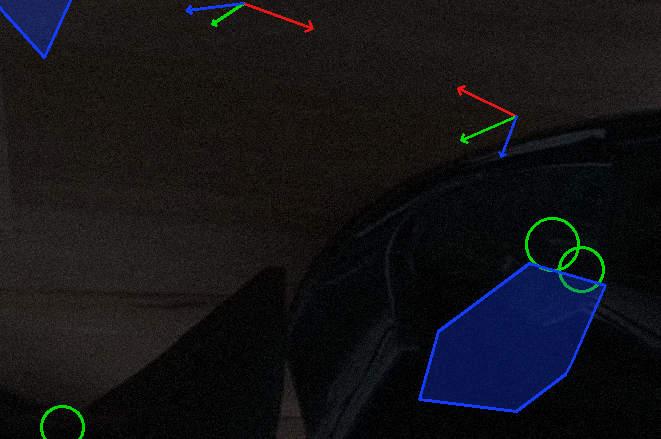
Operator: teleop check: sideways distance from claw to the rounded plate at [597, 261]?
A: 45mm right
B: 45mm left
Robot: A
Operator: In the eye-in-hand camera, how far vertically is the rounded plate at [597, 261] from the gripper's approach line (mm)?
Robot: 5mm up
